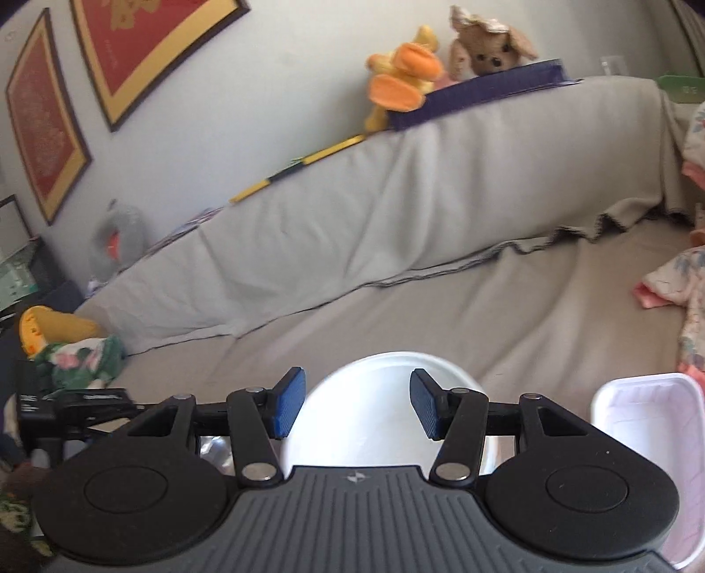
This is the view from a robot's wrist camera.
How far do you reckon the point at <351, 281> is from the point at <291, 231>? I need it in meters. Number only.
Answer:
0.168
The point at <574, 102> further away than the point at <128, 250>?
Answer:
No.
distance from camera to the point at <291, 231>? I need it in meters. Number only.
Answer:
0.682
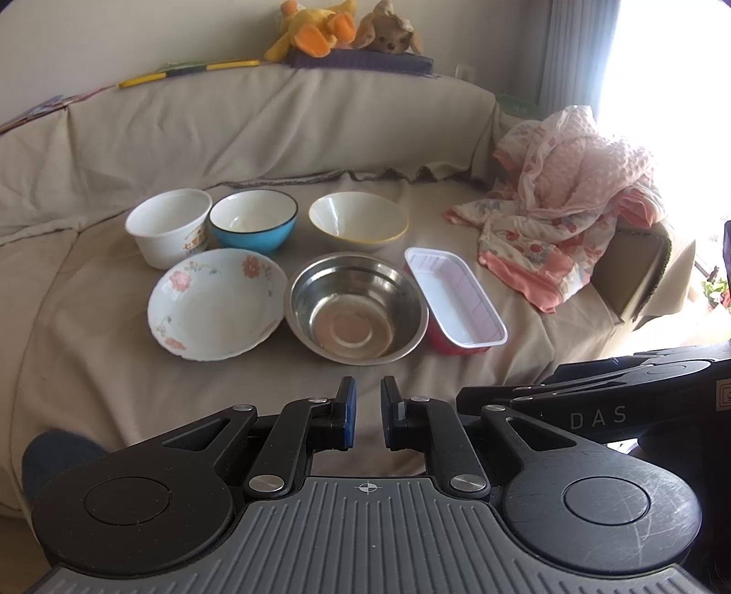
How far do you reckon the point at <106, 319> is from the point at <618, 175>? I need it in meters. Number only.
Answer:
0.889
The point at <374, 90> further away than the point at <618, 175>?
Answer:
Yes.
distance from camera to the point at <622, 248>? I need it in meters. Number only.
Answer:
0.539
